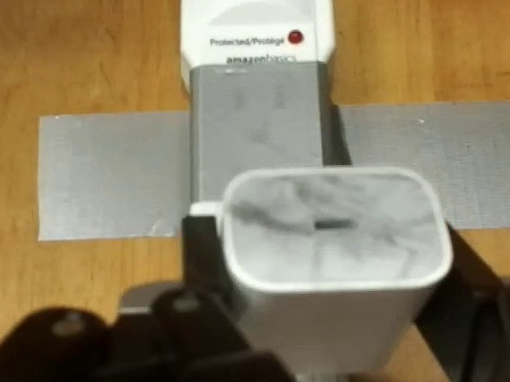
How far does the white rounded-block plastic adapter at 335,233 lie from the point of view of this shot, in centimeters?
~14.2 centimeters.

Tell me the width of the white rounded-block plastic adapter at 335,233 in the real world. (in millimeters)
~42 millimeters.

